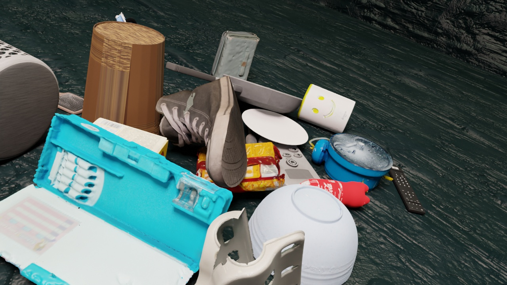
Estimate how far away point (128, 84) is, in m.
0.507
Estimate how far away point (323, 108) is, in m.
0.770
